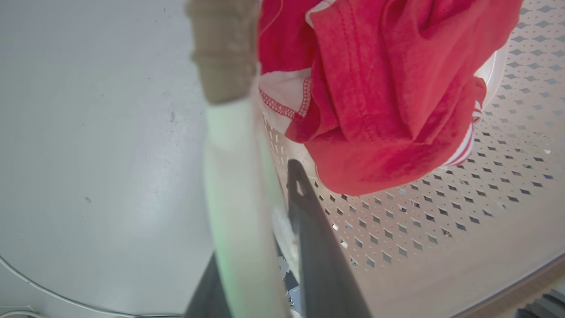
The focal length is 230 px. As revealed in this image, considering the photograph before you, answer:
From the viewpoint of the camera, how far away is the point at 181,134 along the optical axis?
0.41m

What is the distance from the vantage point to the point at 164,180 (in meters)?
0.43

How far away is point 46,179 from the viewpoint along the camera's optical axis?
0.40 meters

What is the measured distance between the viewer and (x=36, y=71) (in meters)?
0.33

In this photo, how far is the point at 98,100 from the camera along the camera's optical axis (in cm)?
36.4

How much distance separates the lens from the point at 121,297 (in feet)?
1.76

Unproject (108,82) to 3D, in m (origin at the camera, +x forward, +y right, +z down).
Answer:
(0.356, -0.281, -0.123)

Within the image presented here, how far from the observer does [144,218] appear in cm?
46.0

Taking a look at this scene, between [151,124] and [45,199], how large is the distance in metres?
0.26

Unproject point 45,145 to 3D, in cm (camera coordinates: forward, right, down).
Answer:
(37.6, -41.2, -2.2)

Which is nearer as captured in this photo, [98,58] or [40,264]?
[98,58]

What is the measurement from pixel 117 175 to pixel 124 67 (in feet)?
0.65

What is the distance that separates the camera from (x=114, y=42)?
0.34 metres

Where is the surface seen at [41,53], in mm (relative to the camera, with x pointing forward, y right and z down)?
(325, -372, -162)

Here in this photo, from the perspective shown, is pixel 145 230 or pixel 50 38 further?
pixel 145 230

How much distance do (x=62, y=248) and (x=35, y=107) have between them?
29.6 centimetres

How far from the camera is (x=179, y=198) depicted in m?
0.46

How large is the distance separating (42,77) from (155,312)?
1.886 feet

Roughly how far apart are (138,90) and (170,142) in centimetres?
9.9

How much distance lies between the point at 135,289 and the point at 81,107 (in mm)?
431
